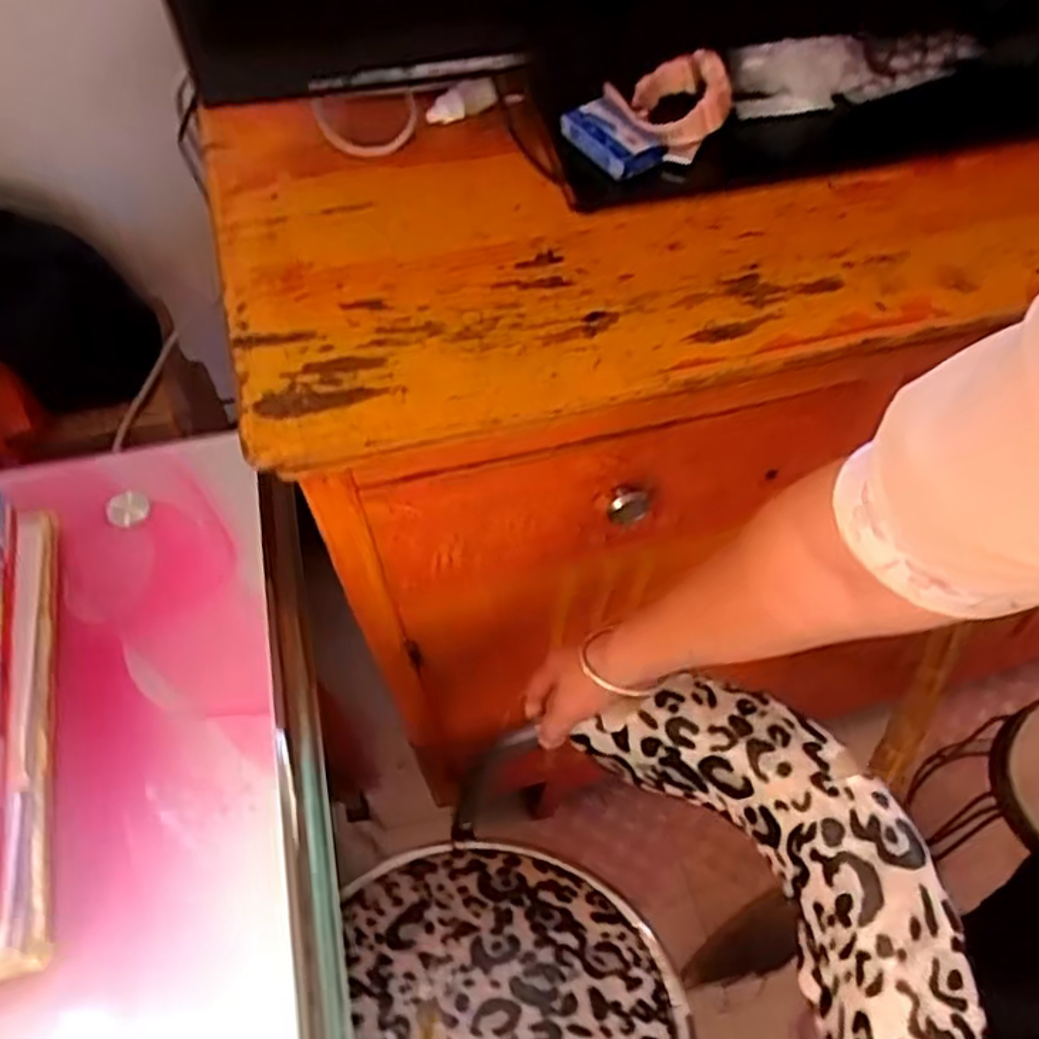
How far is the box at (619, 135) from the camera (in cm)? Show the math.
Endpoints: (580, 105), (646, 172)
Physical size ≈ 6.5 cm
Size in pixels = sqrt((646 - 580)^2 + (172 - 105)^2) = 94 px
Focal length ≈ 860 px
Distance = focal length * physical size / size in pixels = 860 * 6.5 / 94 = 59.5 cm
